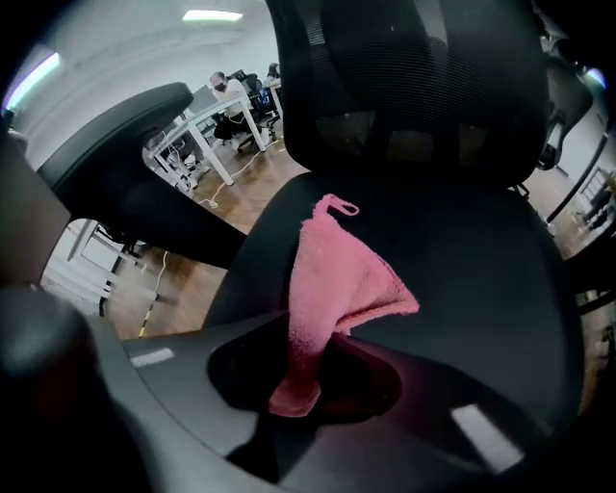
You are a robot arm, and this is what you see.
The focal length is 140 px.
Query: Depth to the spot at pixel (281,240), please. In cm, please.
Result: Roughly 16 cm.
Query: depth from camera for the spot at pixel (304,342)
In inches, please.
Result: It's about 3 in away.
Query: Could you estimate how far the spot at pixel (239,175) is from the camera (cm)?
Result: Maybe 145 cm.
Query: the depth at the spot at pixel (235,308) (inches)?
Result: Its depth is about 5 in.
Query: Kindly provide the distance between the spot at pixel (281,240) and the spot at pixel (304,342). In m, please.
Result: It's about 0.11 m.
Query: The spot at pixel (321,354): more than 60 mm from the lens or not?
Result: yes
